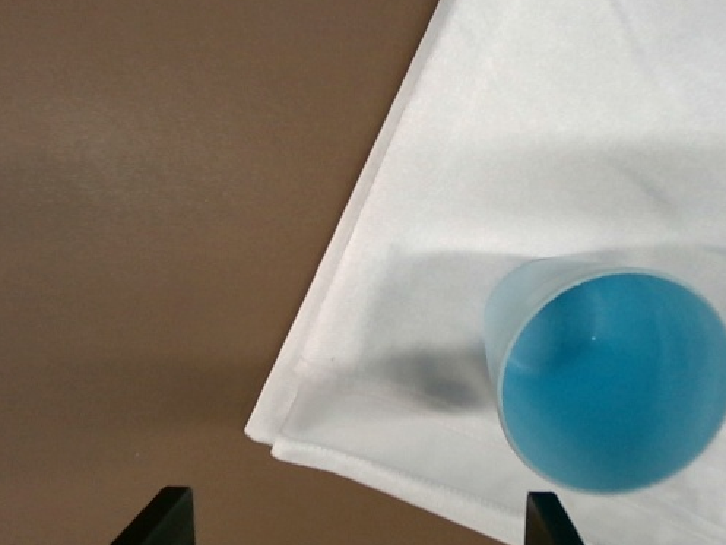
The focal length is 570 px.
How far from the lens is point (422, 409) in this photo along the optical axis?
26.1cm

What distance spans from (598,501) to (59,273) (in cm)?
27.4

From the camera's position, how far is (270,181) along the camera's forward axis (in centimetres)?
24.9

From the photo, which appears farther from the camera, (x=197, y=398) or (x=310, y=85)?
(x=197, y=398)

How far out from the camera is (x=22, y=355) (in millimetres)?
266

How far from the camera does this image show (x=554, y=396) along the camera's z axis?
0.239 meters

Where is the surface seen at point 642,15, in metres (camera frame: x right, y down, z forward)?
(0.115, -0.106, 0.231)

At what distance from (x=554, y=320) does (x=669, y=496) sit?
0.361ft

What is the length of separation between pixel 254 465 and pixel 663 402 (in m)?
0.184

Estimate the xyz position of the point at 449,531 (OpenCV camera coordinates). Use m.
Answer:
(0.043, 0.130, 0.275)

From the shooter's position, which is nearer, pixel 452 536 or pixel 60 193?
pixel 60 193

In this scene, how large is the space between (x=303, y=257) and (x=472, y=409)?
105 mm

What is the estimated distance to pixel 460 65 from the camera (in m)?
0.236

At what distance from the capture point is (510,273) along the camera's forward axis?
24.9cm

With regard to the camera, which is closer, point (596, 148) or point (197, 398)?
point (596, 148)

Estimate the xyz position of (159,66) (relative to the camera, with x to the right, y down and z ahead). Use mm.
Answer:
(-84, -85, 243)

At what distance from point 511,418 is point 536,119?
12.6 cm

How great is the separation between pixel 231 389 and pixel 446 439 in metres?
0.104

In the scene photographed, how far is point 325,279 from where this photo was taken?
0.254 metres

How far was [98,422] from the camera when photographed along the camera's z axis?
270 millimetres

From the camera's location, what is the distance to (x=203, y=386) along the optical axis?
0.266 metres
